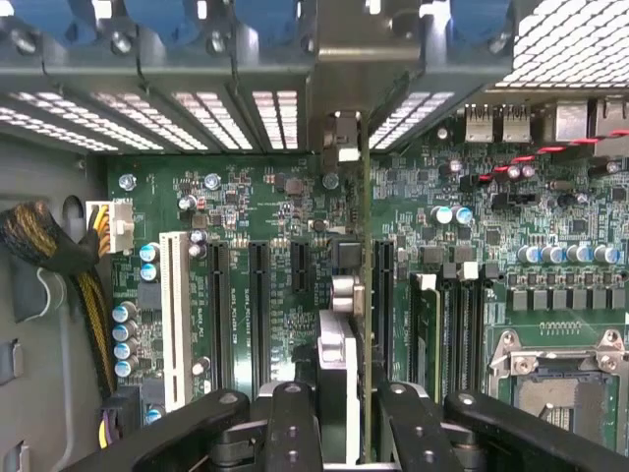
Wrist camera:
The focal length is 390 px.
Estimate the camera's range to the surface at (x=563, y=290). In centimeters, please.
Roughly 19.6cm from the viewpoint.
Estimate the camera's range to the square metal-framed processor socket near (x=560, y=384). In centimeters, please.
Roughly 20.2cm from the viewpoint.
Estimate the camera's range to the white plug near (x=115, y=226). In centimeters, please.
Roughly 17.0cm from the viewpoint.
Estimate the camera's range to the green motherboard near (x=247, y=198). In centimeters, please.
Roughly 19.4cm from the viewpoint.
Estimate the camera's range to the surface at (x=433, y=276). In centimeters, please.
Roughly 17.9cm from the viewpoint.
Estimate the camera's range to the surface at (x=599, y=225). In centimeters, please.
Roughly 20.0cm from the viewpoint.
